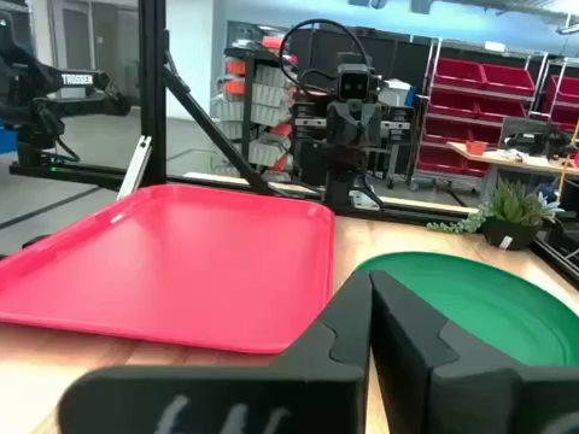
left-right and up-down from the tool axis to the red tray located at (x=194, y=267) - 17.7 cm left and 17.1 cm down.
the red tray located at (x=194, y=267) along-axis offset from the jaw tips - 33.8 cm.
